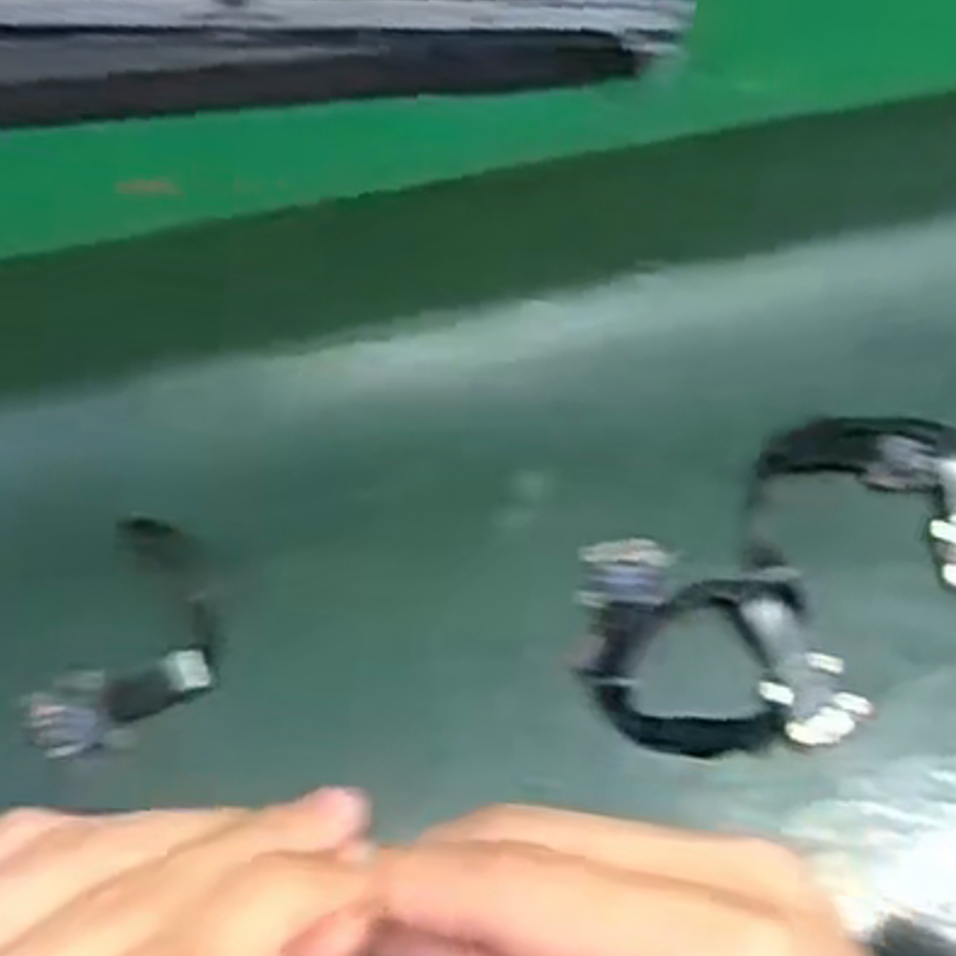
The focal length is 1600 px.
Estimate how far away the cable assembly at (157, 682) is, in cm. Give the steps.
Edges: (176, 525), (53, 761)
True size: about 6.8 cm
Size in pixels = sqrt((176 - 53)^2 + (761 - 525)^2) = 266 px
Distance = focal length * true size / size in pixels = 1600 * 6.8 / 266 = 40.9 cm
